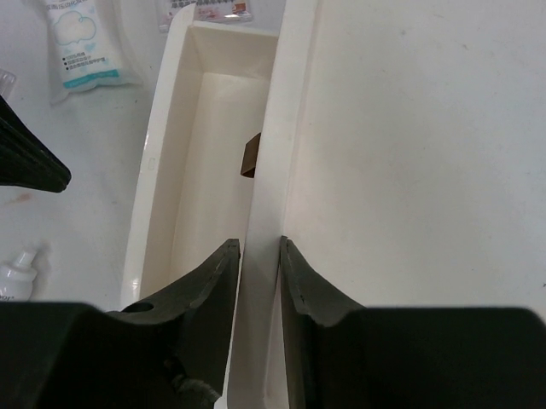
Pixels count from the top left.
fingertip-to-blue-printed sachet lateral offset = 0.209 m left.
TCP to the blue-printed sachet along tool axis = 0.287 m.
